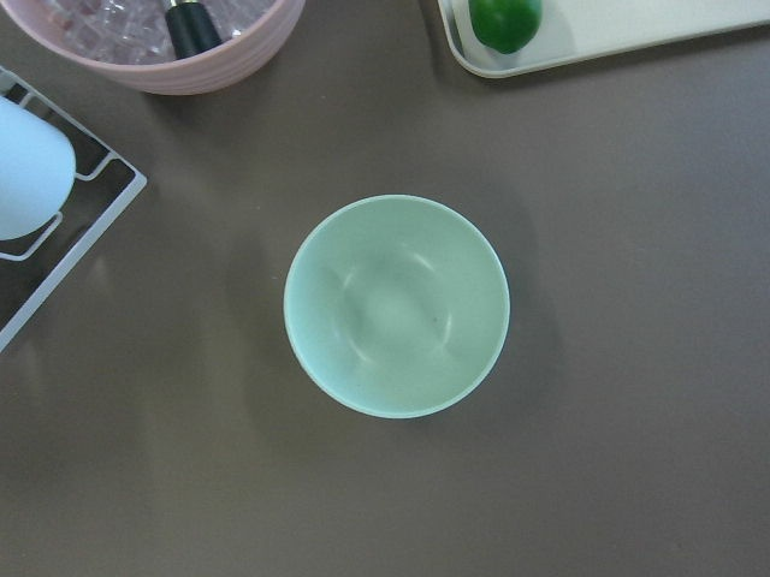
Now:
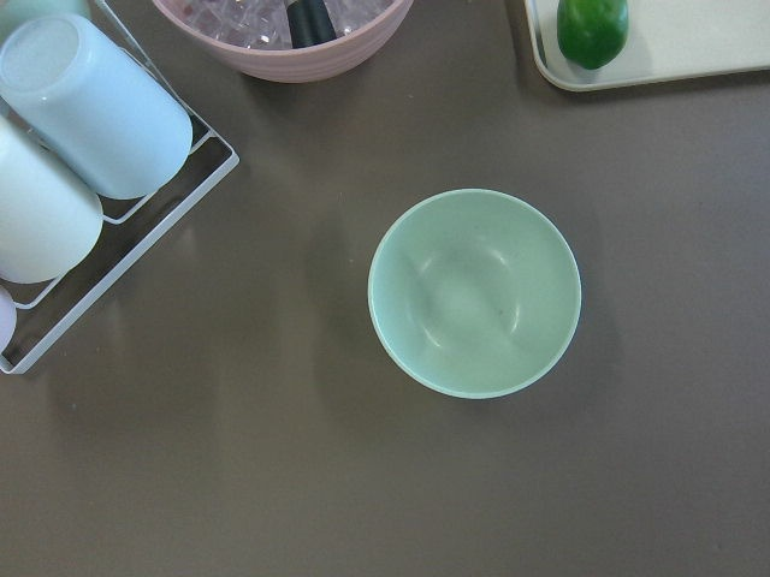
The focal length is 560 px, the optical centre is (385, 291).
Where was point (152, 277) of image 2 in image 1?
[62, 314]
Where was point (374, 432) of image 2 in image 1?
[311, 457]
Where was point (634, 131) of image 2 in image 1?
[561, 115]
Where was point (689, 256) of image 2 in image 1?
[627, 243]
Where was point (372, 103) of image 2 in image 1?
[283, 108]
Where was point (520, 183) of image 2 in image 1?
[445, 180]
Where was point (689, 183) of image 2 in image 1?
[622, 165]
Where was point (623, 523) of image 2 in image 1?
[577, 528]
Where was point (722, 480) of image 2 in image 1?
[676, 474]
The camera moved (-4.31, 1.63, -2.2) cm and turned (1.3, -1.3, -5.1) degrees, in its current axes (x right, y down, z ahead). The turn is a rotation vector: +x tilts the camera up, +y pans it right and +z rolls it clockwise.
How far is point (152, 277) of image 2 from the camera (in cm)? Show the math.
Match in image 1: (62, 314)
Lens distortion: small
Without the rotation = (62, 314) rotated by (-1.3, 1.3, 5.1) degrees = (77, 298)
Disparity in x = 77 - 152 = -75 px
Pixels from centre = 77 - 385 = -308 px
Depth = (focal length × move right - pixels from centre × move ahead) / disparity = (560 × (-4.31) - (-308) × (-2.2)) / (-75) = (-2413.6 - 677.6) / (-75) = -3091.2 / (-75) = 41.2 cm
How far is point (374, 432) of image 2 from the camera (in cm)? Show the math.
Match in image 1: (311, 457)
Lens distortion: small
Without the rotation = (311, 457) rotated by (-1.3, 1.3, 5.1) degrees = (308, 464)
Disparity in x = 308 - 374 = -66 px
Pixels from centre = 308 - 385 = -77 px
Depth = (focal length × move right - pixels from centre × move ahead) / disparity = (560 × (-4.31) - (-77) × (-2.2)) / (-66) = (-2413.6 - 169.4) / (-66) = -2583 / (-66) = 39.1 cm
